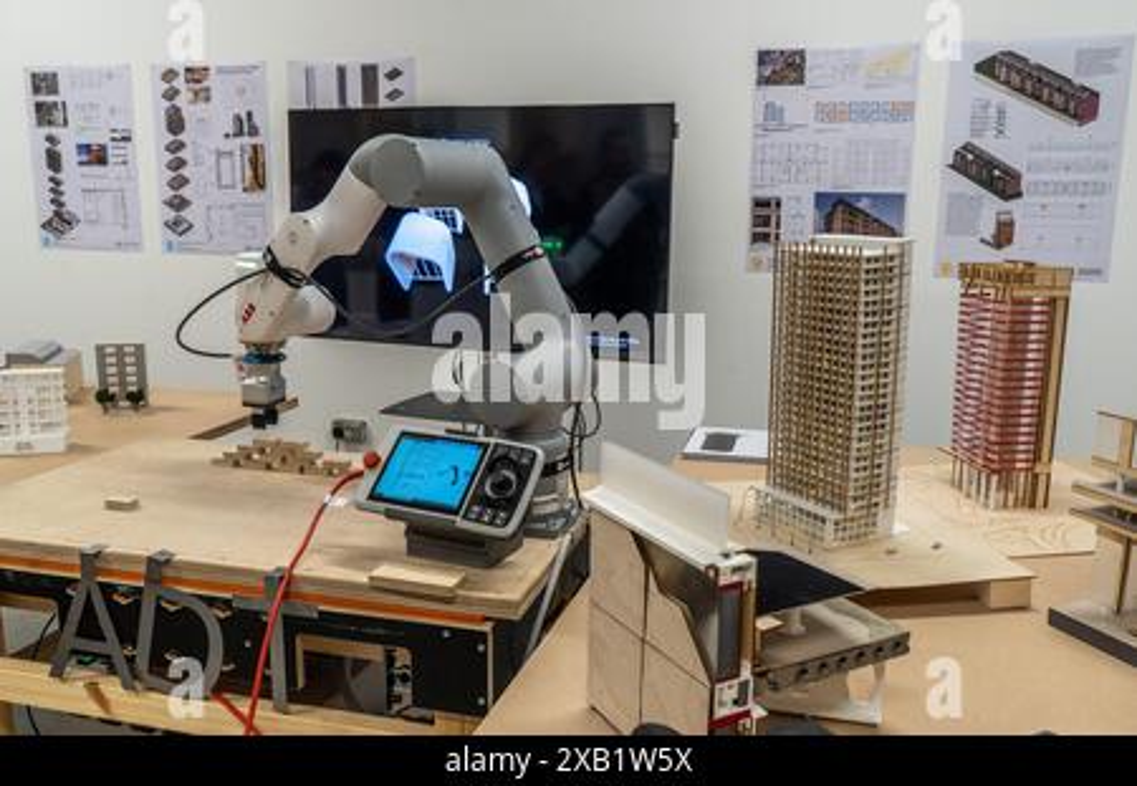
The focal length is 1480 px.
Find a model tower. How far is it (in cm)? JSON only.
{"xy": [837, 387], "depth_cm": 279.0}
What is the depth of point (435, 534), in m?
2.763
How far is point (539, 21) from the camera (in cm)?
489.2
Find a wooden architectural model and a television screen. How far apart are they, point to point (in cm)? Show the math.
Wooden architectural model: at (713, 615), depth ≈ 209.6 cm
Television screen: at (552, 180), depth ≈ 477.8 cm
Difference in the image plane ≈ 103.6 cm
Depth difference = 477.8 - 209.6 = 268.2 cm
Total distance = √(difference in the image plane² + depth difference²) = √(103.6² + 268.2²) = 287.5 cm
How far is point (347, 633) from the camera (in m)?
2.746
